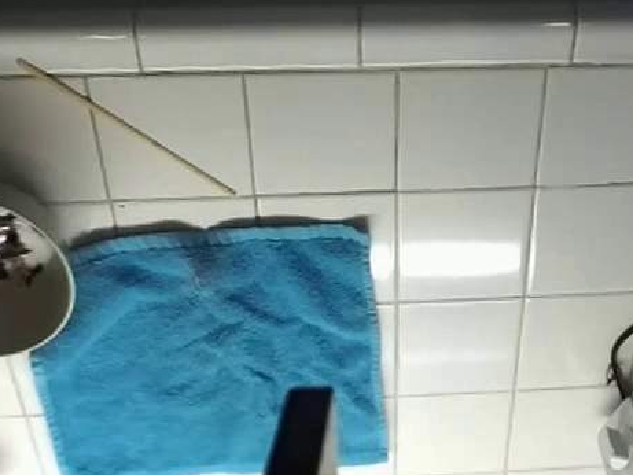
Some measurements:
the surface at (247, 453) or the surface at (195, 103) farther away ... The surface at (247, 453).
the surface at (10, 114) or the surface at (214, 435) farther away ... The surface at (214, 435).
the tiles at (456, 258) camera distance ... 83.3 cm.
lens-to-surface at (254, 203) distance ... 80.0 cm.
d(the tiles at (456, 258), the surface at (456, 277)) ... 2.0 cm.
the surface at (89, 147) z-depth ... 77.0 cm.
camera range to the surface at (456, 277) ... 84.4 cm.
